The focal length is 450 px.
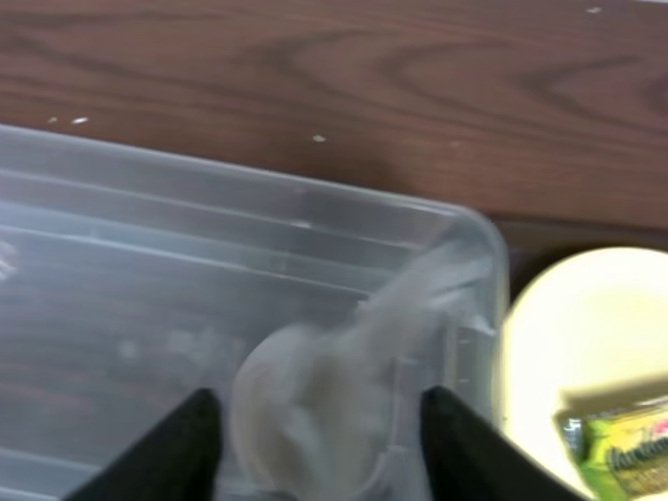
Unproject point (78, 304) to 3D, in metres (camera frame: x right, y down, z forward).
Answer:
(-0.144, 0.030, 0.248)

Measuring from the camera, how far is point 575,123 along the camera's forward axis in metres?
0.33

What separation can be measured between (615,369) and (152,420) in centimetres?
25.8

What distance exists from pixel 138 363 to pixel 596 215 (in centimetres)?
29.8

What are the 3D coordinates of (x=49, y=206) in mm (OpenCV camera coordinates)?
(-171, -26, 264)

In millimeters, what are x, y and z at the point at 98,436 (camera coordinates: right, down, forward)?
(-120, 94, 223)

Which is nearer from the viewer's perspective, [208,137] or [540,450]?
[540,450]

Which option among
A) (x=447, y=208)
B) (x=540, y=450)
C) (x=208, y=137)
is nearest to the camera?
(x=447, y=208)

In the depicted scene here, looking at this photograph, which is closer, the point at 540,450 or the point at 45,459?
the point at 45,459

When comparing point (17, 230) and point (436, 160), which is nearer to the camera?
point (17, 230)

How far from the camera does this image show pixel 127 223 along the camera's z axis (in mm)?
265

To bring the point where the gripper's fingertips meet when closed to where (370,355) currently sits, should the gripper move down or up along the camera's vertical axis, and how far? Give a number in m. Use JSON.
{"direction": "down", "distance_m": 0.024}

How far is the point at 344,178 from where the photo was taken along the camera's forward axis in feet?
0.97

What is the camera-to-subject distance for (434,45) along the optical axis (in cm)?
35.1

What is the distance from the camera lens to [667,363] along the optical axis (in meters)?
0.27

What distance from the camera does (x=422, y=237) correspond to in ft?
0.64

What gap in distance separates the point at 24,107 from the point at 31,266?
12.0cm

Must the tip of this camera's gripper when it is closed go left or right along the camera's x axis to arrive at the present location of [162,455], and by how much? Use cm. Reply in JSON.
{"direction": "left", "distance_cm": 2.0}

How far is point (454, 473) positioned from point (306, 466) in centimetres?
16.9

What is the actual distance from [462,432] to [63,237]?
0.26 m

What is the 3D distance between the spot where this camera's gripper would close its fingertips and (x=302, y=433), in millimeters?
151

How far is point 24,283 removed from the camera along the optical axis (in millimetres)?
249

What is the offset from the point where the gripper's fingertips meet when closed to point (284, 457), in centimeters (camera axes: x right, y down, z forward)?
(-2.1, 7.1, 13.3)

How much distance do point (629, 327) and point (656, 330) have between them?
1.6cm

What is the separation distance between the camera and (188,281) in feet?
0.85

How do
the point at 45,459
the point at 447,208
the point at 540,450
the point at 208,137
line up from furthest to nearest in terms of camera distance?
the point at 208,137 > the point at 540,450 > the point at 45,459 > the point at 447,208

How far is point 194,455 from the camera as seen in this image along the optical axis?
74mm
